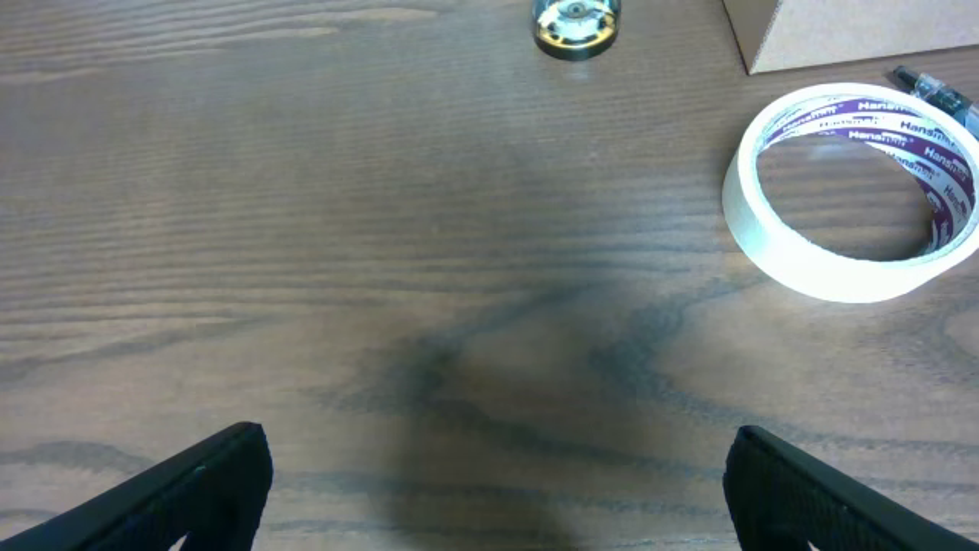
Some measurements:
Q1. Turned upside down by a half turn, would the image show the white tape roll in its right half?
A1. No.

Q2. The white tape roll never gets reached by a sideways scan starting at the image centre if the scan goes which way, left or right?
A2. Left.

